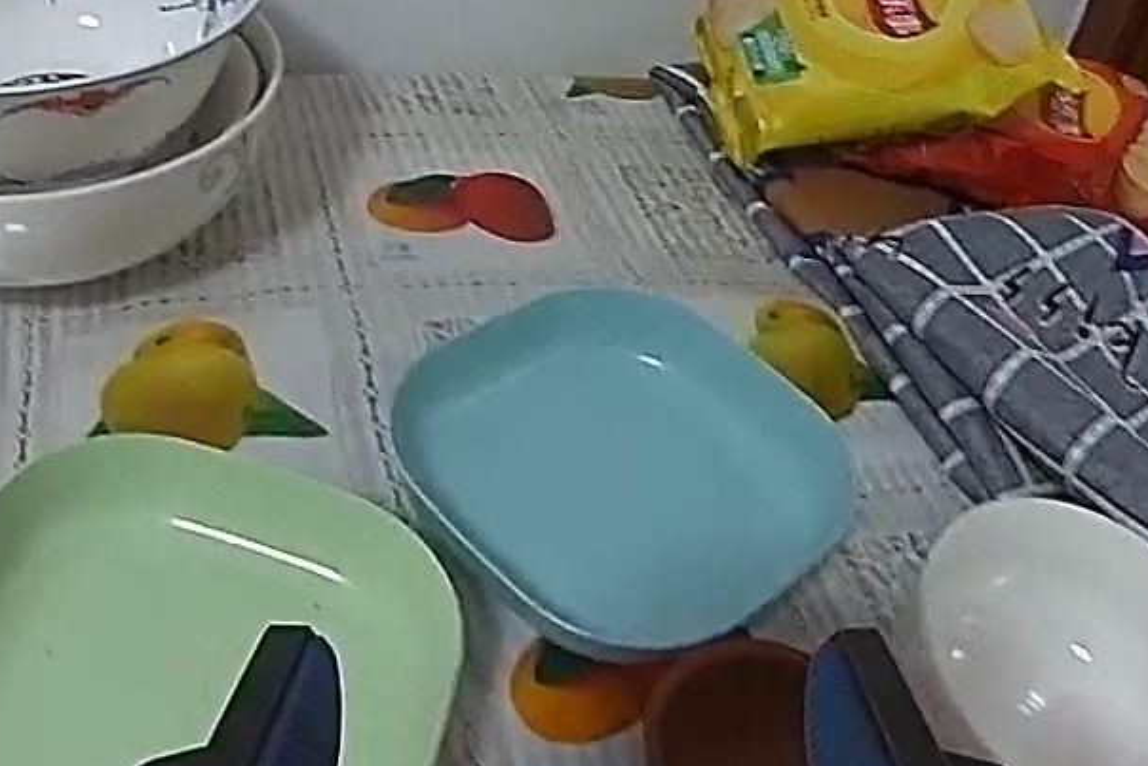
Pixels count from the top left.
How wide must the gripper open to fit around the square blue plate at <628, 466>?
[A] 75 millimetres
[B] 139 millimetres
[B]
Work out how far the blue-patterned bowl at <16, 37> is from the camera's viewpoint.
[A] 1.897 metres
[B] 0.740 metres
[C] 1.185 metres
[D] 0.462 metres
[D]
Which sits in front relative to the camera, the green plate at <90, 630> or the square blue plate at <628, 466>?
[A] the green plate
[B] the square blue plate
[A]
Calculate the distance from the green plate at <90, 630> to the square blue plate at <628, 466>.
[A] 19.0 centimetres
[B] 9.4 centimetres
[A]
